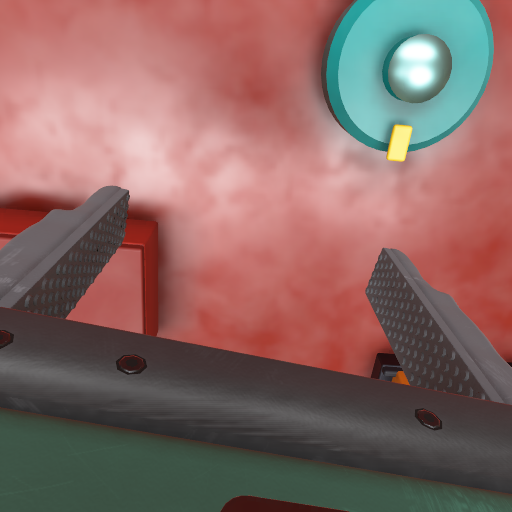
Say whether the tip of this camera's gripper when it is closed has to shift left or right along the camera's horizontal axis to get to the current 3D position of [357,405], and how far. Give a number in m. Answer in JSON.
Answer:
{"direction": "right", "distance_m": 0.018}

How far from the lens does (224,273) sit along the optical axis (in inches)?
13.26

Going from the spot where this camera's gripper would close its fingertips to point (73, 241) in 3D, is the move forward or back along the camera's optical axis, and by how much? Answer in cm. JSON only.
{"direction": "back", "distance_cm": 6.3}

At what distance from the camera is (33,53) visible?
0.269m

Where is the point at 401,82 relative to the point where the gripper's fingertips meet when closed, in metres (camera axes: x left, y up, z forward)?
(-0.083, 0.092, 0.052)

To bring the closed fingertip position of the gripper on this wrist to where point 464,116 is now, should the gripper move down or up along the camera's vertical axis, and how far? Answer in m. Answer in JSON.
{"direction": "up", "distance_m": 0.082}

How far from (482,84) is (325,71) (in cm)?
9.4

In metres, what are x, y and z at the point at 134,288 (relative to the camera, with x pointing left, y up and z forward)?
(0.081, -0.022, 0.282)

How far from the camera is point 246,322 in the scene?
1.170 feet

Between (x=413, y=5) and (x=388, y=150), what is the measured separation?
3.12 inches

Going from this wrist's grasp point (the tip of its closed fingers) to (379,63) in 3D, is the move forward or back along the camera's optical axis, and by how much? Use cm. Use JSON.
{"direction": "forward", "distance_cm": 6.2}

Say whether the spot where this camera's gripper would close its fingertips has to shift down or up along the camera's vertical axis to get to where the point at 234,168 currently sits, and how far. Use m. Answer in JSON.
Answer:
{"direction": "up", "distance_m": 0.057}

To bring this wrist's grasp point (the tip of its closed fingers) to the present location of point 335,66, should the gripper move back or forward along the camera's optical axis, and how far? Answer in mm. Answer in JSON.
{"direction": "forward", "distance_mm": 64}

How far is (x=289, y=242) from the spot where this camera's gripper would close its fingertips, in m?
0.143

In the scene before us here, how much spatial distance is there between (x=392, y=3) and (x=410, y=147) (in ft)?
0.272

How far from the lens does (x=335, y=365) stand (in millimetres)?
377

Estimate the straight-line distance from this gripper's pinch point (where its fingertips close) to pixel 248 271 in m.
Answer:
0.152

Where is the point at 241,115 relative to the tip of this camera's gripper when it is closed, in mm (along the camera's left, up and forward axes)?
(9, 90, 101)

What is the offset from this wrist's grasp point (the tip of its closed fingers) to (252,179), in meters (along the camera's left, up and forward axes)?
(0.002, 0.050, 0.119)

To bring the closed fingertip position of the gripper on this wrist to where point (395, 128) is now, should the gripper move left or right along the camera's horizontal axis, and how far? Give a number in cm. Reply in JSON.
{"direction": "right", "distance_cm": 8.6}
